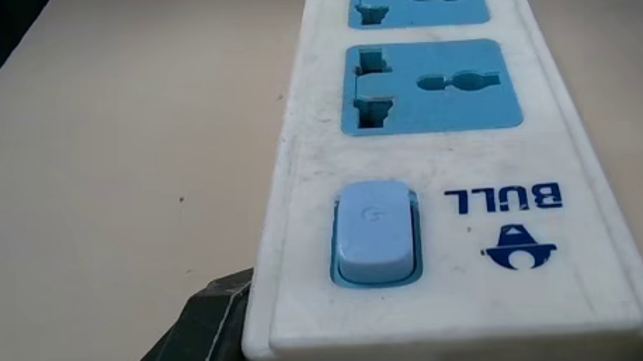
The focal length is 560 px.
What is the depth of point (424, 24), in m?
0.13
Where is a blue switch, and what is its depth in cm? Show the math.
Position in the image: (375, 235)
Edge pixels: (333, 233), (414, 233)
Size in the image = 414 - 333 = 81 px
Real size ≈ 1.1 cm
Distance = focal length · real size / size in the image = 560 · 1.1 / 81 = 7.6 cm
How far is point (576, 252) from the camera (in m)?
0.08
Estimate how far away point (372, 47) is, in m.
0.12
